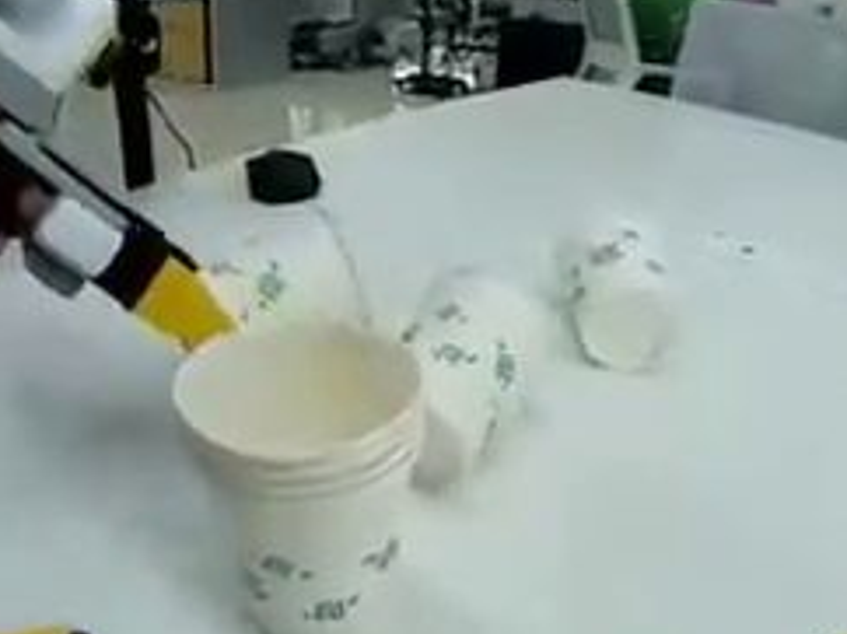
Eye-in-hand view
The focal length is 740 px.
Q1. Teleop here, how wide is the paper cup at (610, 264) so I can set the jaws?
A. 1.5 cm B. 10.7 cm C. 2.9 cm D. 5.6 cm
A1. D

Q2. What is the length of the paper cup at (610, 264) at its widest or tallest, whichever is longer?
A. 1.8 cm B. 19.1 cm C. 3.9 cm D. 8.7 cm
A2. D

